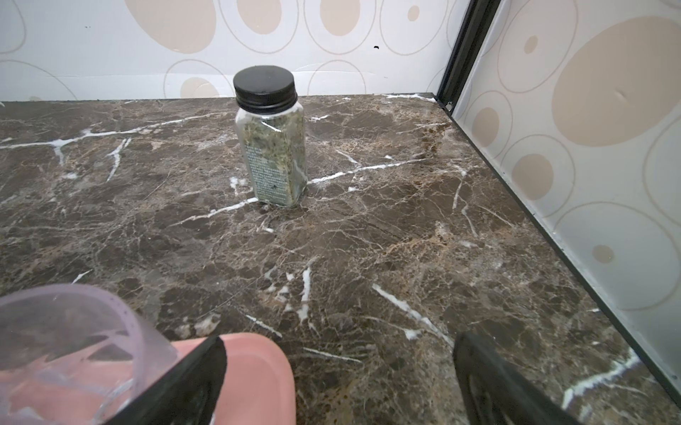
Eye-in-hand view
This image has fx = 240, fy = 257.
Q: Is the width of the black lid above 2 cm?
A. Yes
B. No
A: A
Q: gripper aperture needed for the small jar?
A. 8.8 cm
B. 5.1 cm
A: B
